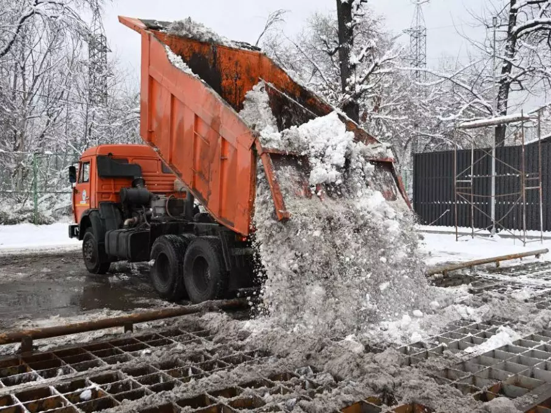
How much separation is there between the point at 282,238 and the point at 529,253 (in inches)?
295

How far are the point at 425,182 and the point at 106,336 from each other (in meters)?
14.7

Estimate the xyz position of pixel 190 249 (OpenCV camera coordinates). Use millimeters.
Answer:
(-1157, 596, 7330)

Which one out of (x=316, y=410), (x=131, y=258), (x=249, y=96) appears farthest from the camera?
(x=131, y=258)

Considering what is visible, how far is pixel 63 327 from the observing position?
5219 mm

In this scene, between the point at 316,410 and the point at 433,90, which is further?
the point at 433,90

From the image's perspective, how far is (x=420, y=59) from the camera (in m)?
27.6

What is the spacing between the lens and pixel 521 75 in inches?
707

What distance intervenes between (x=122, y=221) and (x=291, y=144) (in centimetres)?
527

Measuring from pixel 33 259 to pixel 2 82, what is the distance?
11340mm

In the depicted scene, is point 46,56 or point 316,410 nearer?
point 316,410

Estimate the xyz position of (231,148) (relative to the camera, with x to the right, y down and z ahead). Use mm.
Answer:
(-509, -674, 6234)

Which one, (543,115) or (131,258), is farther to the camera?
(543,115)

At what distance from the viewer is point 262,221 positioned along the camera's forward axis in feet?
18.7

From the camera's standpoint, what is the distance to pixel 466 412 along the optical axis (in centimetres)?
332

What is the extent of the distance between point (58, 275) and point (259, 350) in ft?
23.5

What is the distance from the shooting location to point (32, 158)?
778 inches

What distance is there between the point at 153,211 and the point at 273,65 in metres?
3.45

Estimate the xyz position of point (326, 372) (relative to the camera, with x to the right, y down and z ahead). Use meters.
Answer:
(0.40, 1.32, 4.19)

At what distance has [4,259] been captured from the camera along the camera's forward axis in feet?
43.5

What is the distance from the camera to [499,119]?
13.4 meters

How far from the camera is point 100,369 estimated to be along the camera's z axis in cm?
447

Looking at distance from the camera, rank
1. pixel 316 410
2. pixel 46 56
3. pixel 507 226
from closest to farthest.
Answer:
pixel 316 410
pixel 507 226
pixel 46 56
